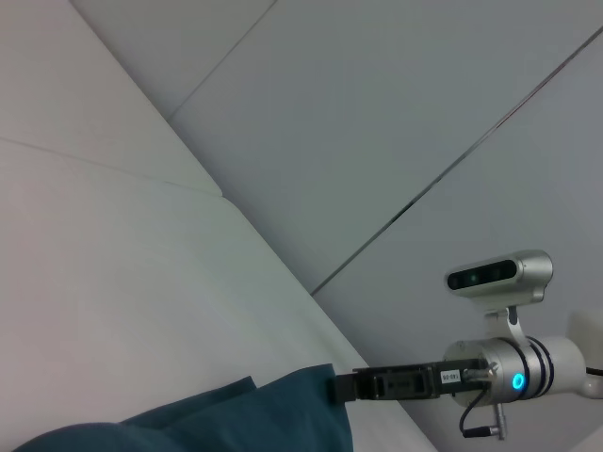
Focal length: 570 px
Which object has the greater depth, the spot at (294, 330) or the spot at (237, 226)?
Looking at the spot at (294, 330) and the spot at (237, 226), the one further back is the spot at (237, 226).
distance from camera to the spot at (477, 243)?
The range from the camera to the spot at (477, 243) is 32.1 inches.
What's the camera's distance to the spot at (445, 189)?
The camera is separated from the spot at (445, 189) by 32.7 inches.
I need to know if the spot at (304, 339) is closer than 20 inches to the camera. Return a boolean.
False
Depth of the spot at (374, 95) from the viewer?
The camera depth at the spot at (374, 95) is 34.3 inches.
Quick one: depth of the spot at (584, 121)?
The camera depth at the spot at (584, 121) is 30.2 inches.
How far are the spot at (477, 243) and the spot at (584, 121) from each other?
As the crow flies, the spot at (477, 243) to the spot at (584, 121) is 8.3 inches.
